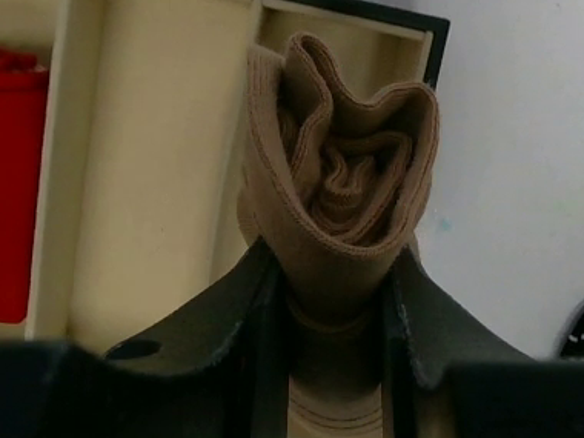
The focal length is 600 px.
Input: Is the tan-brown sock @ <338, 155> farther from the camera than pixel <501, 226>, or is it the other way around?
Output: Pixel <501, 226>, by depth.
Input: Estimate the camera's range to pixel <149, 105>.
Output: I'd say 0.247 m.
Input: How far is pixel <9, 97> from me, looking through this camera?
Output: The depth is 0.200 m.
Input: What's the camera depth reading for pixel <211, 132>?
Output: Looks like 0.252 m.
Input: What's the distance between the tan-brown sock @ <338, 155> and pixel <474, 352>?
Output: Close to 0.057 m.
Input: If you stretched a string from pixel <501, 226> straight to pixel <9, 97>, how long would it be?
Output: Straight line: 0.203 m.
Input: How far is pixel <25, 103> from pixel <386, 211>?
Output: roughly 0.138 m
